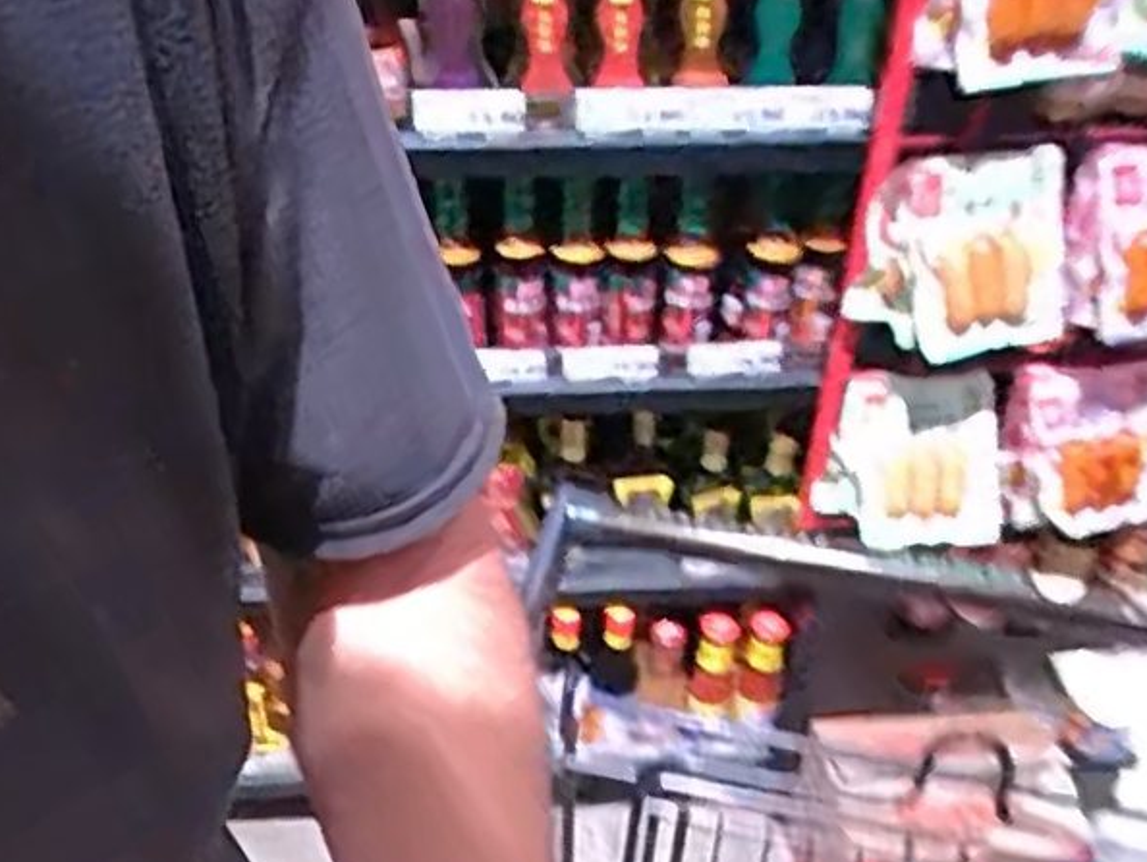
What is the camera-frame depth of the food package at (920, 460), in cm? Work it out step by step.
Opposite edges: (816, 487), (1002, 487)
Physical span parallel to the image plane: about 16.5 cm
Apparent span = 1002 - 816 = 186 px
Focal length: about 1160 px
Depth = focal length * physical span / apparent span = 1160 * 16.5 / 186 = 102.9 cm
